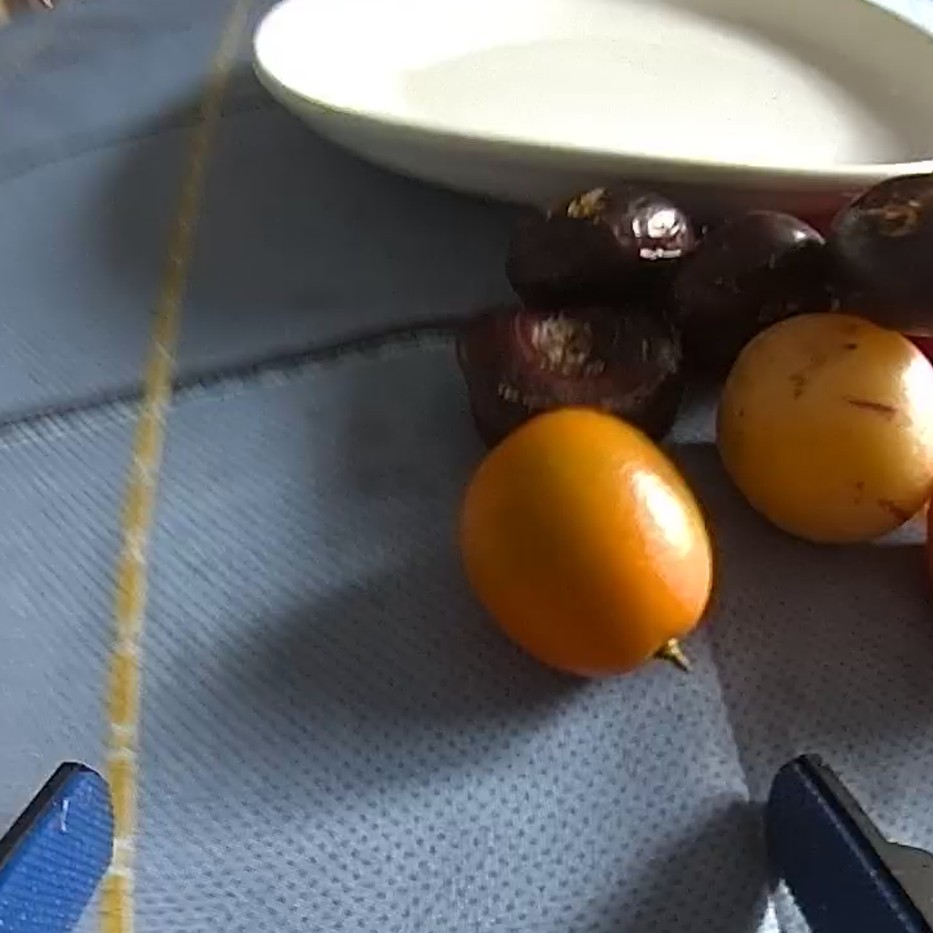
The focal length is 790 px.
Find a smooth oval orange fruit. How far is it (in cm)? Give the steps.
Position in the image: (586, 548)
Edges: (553, 411), (615, 673)
Span in the image = √((615 - 553)² + (673 - 411)²) = 269 px
True span ≈ 3.9 cm
Distance = focal length × true span / span in the image = 790 × 3.9 / 269 = 11.5 cm
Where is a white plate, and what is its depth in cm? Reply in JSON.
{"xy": [529, 71], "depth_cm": 25.3}
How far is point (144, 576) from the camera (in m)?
0.14
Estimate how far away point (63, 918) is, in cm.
9.1
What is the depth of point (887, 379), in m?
0.11
